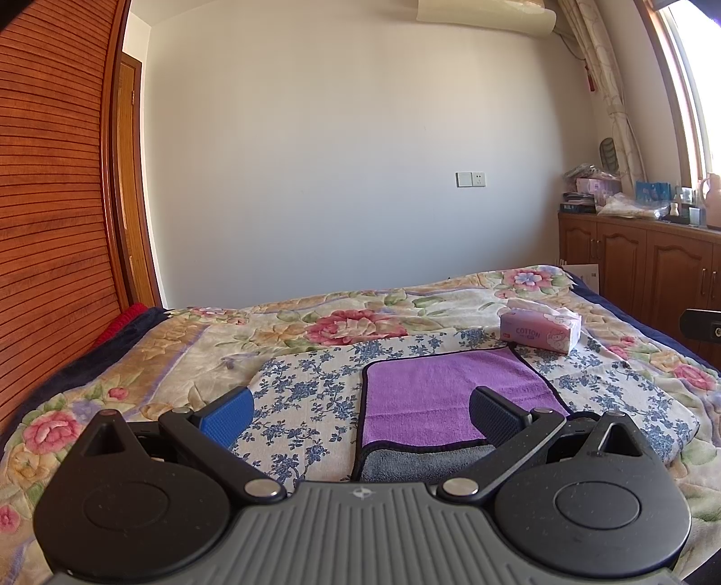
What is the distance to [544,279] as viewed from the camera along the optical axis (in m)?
1.083

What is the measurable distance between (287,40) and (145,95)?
1006 millimetres

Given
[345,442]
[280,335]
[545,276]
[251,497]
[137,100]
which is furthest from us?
[137,100]

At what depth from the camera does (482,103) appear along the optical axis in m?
1.629

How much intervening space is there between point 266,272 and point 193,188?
705mm

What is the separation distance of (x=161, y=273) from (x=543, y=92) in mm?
2743

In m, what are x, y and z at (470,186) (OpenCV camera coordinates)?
(0.619, -0.726, 1.789)

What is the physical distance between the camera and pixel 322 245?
1.879m

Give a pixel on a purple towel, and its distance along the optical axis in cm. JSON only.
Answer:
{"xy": [446, 396], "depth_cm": 48.5}

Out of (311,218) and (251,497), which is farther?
(311,218)

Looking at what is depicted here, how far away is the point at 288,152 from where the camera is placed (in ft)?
5.596

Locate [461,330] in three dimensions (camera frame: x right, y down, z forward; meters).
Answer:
(0.226, 0.044, 0.761)

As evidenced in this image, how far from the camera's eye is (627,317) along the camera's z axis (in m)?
0.745

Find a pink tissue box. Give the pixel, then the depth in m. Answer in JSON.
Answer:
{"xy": [541, 331], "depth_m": 0.591}

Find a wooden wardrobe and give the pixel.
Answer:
(49,203)

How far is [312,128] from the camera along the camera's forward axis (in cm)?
166.6

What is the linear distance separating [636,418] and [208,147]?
2.176m

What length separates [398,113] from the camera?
5.419ft

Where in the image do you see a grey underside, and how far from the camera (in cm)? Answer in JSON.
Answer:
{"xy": [419, 464], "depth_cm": 33.4}

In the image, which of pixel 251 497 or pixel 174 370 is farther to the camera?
pixel 174 370

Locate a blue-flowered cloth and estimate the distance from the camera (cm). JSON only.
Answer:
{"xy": [310, 392], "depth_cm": 56.1}

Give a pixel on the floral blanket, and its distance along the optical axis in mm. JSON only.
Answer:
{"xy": [315, 324], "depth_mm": 963}

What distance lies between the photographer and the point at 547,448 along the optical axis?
2.98 inches
